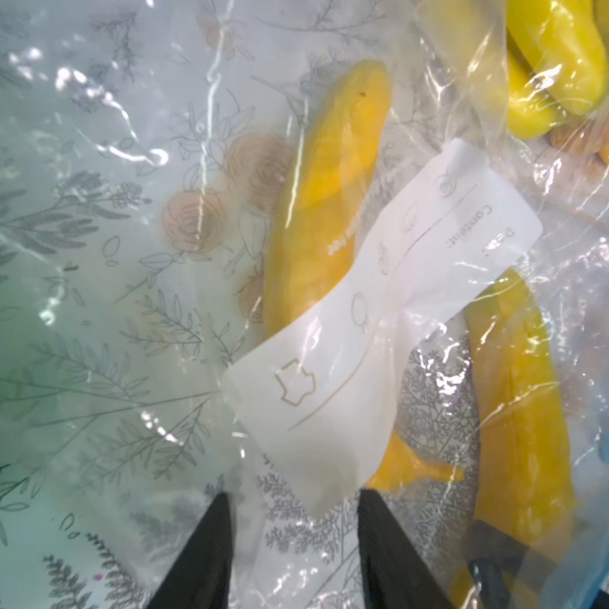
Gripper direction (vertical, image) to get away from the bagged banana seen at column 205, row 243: down.
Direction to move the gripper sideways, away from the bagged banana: right.
